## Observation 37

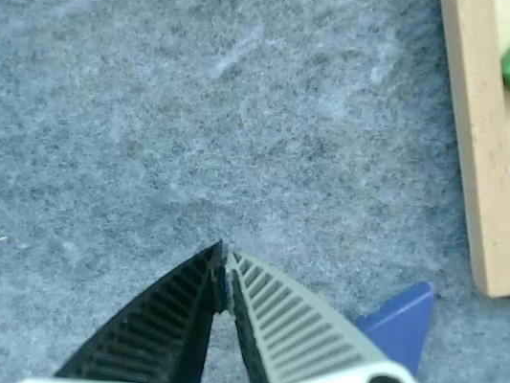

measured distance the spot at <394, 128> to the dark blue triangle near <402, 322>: 6.0 cm
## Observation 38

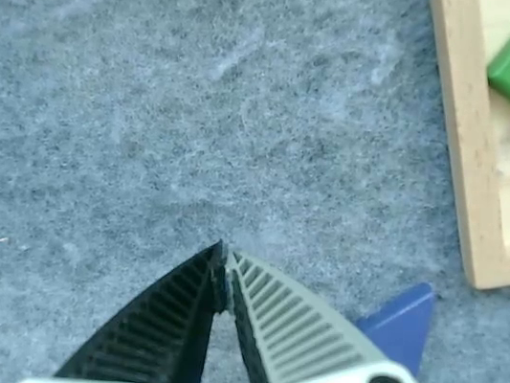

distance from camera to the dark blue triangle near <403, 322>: 13.5 cm
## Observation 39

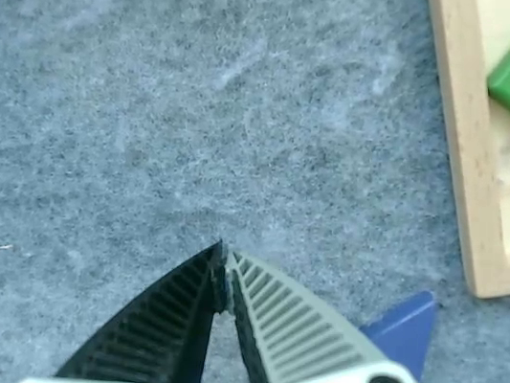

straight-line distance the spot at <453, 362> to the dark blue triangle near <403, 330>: 2.6 cm
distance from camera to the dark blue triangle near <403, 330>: 13.5 cm
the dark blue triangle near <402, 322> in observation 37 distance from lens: 13.5 cm
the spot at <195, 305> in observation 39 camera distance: 10.2 cm
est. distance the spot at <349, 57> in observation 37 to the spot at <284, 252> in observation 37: 6.3 cm
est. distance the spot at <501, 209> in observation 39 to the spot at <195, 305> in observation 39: 9.6 cm
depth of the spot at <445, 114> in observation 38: 12.7 cm
